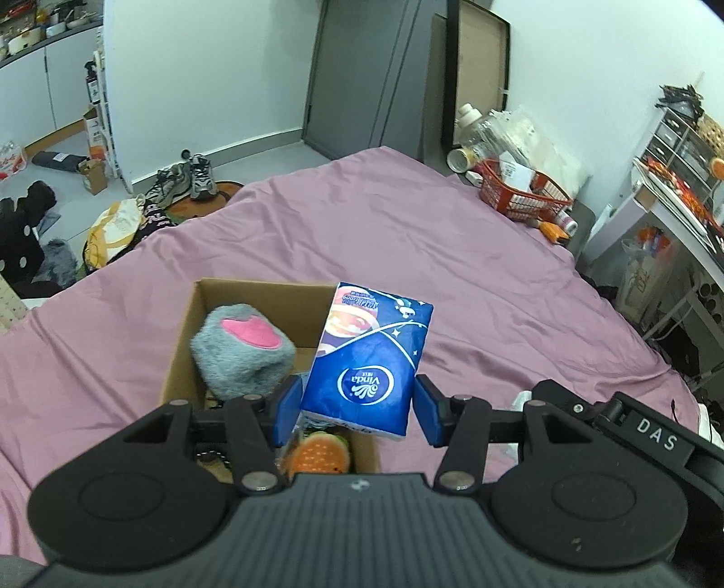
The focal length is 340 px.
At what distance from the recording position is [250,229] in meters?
0.446

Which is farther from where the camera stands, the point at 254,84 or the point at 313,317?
the point at 254,84

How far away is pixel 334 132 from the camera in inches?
56.17

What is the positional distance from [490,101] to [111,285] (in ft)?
3.357

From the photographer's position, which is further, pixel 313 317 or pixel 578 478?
pixel 313 317

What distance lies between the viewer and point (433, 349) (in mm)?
363

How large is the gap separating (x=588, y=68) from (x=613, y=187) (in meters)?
0.363

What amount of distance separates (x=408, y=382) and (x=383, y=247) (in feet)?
1.149

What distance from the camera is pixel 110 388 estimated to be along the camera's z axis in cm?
27.3

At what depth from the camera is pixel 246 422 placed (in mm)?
83

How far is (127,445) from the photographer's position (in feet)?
0.202

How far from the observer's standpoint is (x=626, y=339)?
17.30 inches

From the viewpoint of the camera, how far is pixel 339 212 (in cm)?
50.2

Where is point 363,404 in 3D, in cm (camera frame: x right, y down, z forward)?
(0.2, 4.2, 13.4)

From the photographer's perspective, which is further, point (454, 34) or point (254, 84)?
point (254, 84)

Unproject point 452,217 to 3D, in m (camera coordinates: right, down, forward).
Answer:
(0.158, -0.143, 0.542)

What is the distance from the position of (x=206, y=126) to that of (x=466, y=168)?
105.9 centimetres

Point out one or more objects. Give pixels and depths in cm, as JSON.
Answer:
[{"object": "blue Vinda tissue pack", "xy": [369, 362], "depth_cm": 14.1}, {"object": "cardboard box", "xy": [181, 358], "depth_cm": 24.1}, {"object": "orange burger-like toy", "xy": [319, 452], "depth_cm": 24.5}, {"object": "purple bedsheet", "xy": [453, 272], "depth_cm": 46.3}]
